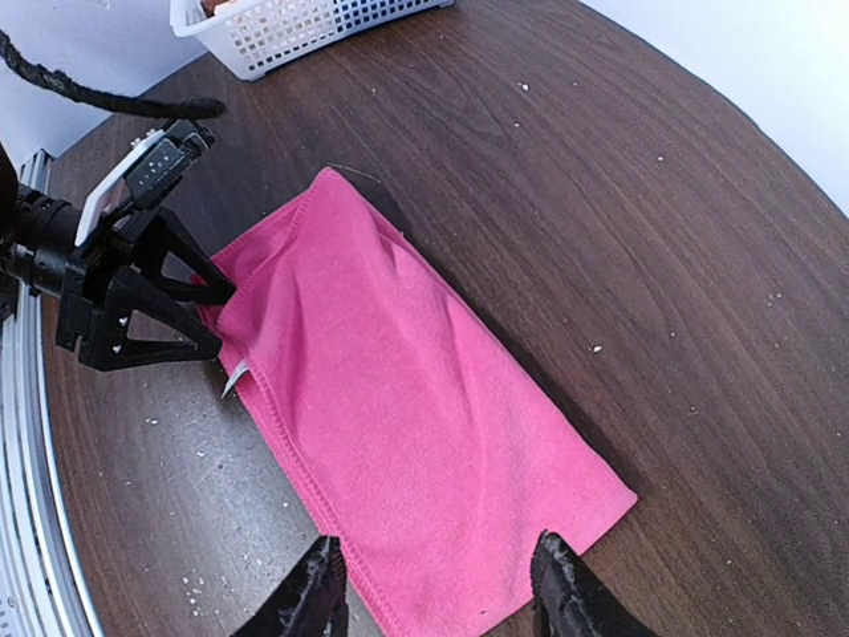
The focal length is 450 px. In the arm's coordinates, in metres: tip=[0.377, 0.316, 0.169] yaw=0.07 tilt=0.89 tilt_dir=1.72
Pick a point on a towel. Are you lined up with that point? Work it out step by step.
Towel: pixel (411, 425)
Going straight down, the gripper lands at: (463, 540)
Offset right in the image ≈ -0.027 m
Offset up in the image ≈ 0.064 m
Image right, in the arm's axes = (cos(yaw), sin(yaw)) = (cos(0.07), sin(0.07)) = (0.998, 0.070)
Image up, in the arm's axes = (-sin(yaw), cos(yaw)) = (-0.070, 0.998)
Move = offset right × image right + offset up × image up = -0.027 × (0.998, 0.070) + 0.064 × (-0.070, 0.998) = (-0.031, 0.062) m
Target = tip + move = (0.377, 0.316) + (-0.031, 0.062) = (0.346, 0.378) m
Distance to move = √((-0.031)² + 0.062²) = 0.069 m
Lined up (within 0.02 m)? 0.069 ≥ 0.02, so no
